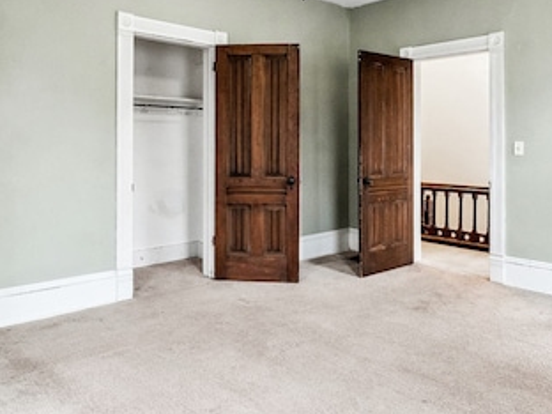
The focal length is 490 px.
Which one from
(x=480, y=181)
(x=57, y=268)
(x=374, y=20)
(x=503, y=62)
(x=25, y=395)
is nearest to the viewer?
(x=25, y=395)

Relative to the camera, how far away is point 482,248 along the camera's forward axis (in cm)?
642

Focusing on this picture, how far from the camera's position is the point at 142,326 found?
3.53 metres

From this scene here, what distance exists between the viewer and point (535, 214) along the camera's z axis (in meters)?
4.44

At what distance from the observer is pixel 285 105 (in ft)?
15.3

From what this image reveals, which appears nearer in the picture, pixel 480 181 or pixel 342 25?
pixel 342 25

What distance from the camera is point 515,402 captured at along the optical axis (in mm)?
2450

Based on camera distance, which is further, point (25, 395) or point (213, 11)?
point (213, 11)

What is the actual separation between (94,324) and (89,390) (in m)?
1.03

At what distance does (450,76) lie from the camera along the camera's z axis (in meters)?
7.87

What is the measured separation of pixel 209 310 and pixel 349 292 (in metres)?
1.26

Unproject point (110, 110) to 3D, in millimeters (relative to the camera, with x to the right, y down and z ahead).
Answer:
(-1339, -789, 3984)

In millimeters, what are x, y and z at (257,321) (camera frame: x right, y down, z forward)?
(-132, 821, 3637)

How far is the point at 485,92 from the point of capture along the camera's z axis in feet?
24.8

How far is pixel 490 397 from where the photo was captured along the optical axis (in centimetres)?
251

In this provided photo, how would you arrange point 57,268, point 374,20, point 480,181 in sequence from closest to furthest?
1. point 57,268
2. point 374,20
3. point 480,181

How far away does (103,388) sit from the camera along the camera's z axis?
103 inches

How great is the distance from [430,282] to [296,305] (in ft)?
4.95

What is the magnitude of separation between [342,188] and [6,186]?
3.68 metres

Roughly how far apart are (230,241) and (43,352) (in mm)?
2059

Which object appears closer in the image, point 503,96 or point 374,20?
point 503,96

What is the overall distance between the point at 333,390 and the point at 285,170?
249cm

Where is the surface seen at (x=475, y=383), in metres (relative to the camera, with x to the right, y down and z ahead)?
(1.06, 0.93, 2.66)
